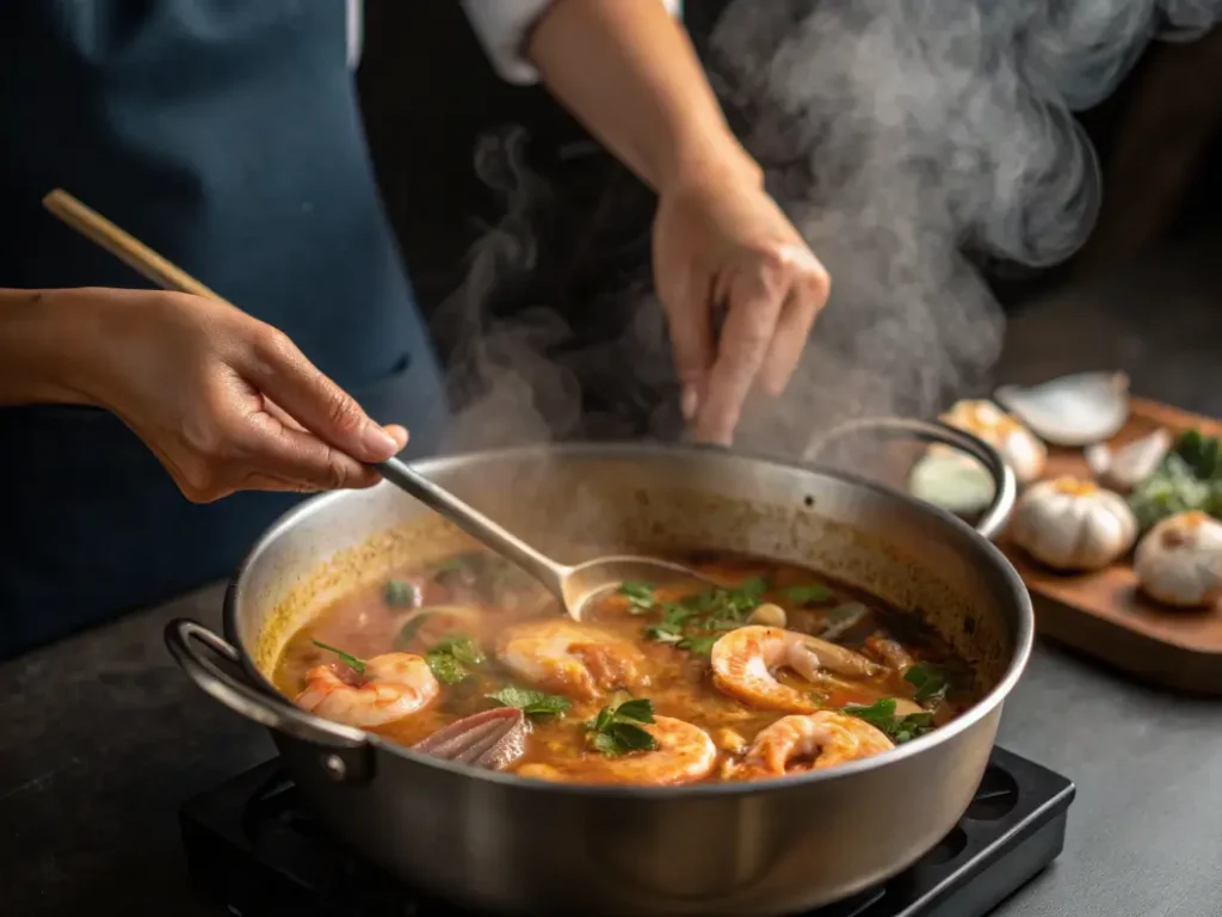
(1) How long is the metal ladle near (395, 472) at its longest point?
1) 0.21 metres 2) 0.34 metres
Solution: 2
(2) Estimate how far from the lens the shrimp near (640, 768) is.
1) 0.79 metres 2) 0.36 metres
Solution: 1
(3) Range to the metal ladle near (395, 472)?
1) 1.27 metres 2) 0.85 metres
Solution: 2
